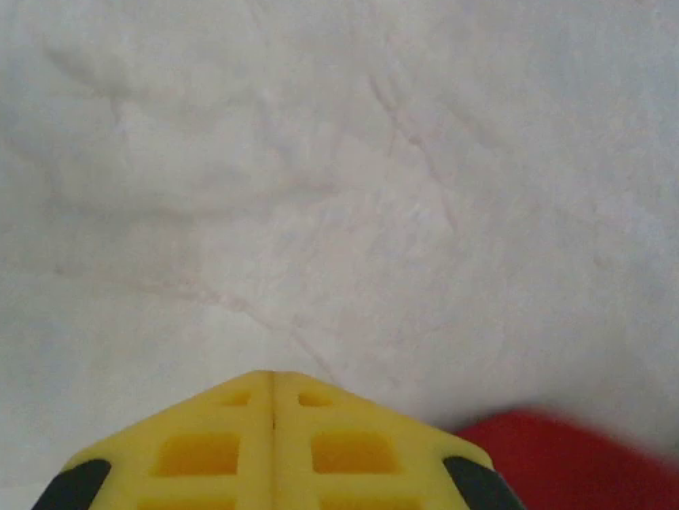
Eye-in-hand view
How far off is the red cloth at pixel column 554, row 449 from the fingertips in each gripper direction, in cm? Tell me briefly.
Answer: Move the gripper 8.1 centimeters to the right, 5.9 centimeters down and 3.6 centimeters forward.
